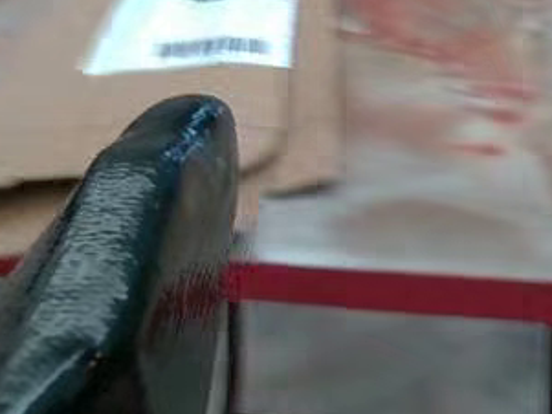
Input: Depth of the spot at pixel [83, 101] minus depth of the spot at pixel [549, 303]?
Output: 10.8 cm
Input: Depth of the cardboard at pixel [162, 65] minus depth of the spot at pixel [204, 99]?
Output: 23.9 cm
Input: Depth of the spot at pixel [422, 85] minus depth of the spot at pixel [140, 233]?
Output: 24.0 cm
Input: Depth of the spot at pixel [514, 76] minus depth of the spot at pixel [497, 250]?
Output: 8.3 cm
Input: Please determine how far apart the cardboard at pixel [162, 65] and the spot at pixel [204, 99] are.
Output: 24.7 cm
